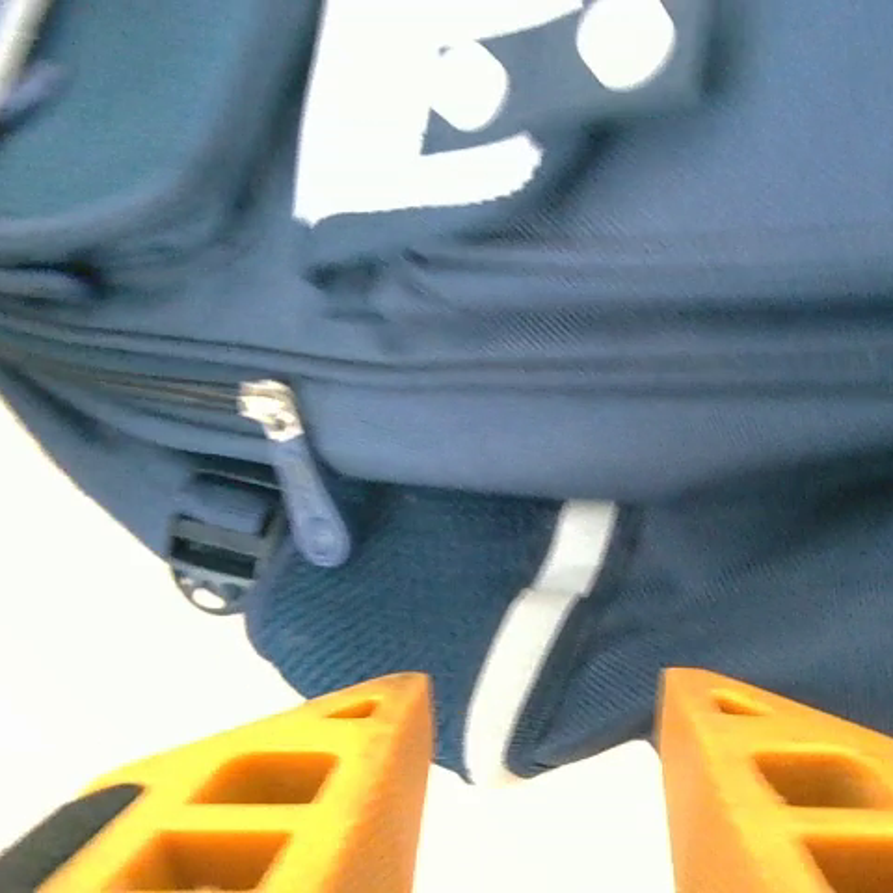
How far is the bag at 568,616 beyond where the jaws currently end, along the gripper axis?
3.9 cm

